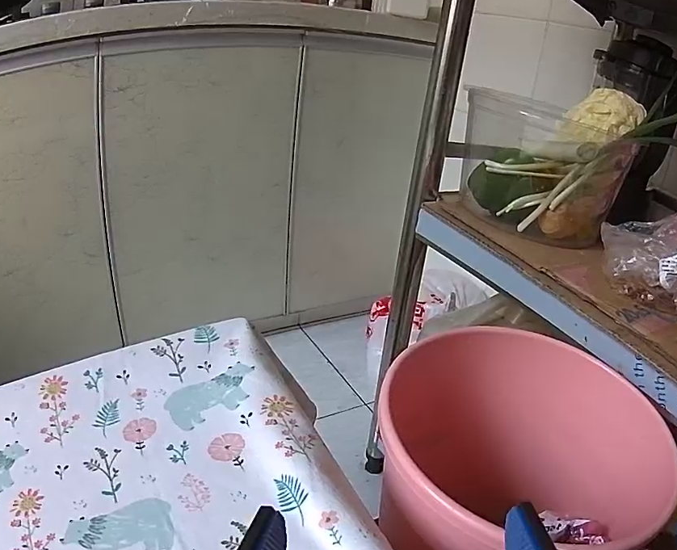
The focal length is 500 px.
> Camera-to-floral tabletop at pixel column 23, row 457 range in meters? A rough figure will do. Reply in plain English.
That's 0.25 m.
> What's the z-distance of the spot at column 10, row 278 from the camera in meters? A rough figure will do. Reply in plain English.
The camera is 0.83 m from the spot at column 10, row 278.
> What's the distance to the spot at column 243, row 224 from the camera position in meters? A rough figure will do. Reply in plain English.
1.05 m from the camera.
> Looking at this photo, what's the depth of the spot at column 512, row 187 in meters? A rough figure will do. Reply in plain English.
Roughly 0.53 m.
> How far from the camera would you say the spot at column 302, row 523 is in meters? A rough figure will do. Reply in plain English.
It's 0.23 m away.
> Between the spot at column 319, row 335 and the spot at column 391, row 20, which is nearer the lens? Reply in plain English.
Going with the spot at column 391, row 20.
> So how far away from us is the spot at column 129, row 504 in this picture in meters? A rough figure will do. Reply in plain English.
Estimated at 0.24 m.
> Find the distance between the floral tabletop at pixel column 23, row 457 and the spot at column 512, row 187. In meters, please. A rough figure will do. Reply in plain English.
Looks like 0.52 m.
